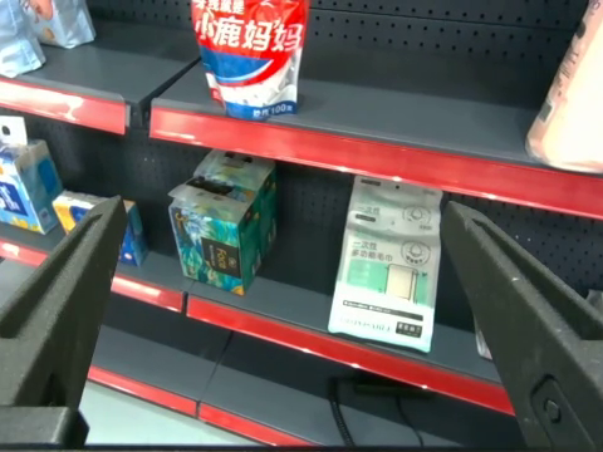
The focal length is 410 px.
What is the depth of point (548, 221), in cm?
72.8
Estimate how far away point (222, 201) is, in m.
0.674
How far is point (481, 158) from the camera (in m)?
0.431
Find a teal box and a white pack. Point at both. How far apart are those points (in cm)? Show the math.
Teal box: at (11, 167), depth ≈ 76.8 cm
White pack: at (383, 303), depth ≈ 69.5 cm
Gap in the image plane ≈ 71.8 cm
Depth gap = 76.8 − 69.5 = 7.3 cm
Total distance = √(gap in the image plane² + depth gap²) = √(71.8² + 7.3²) = 72.2 cm
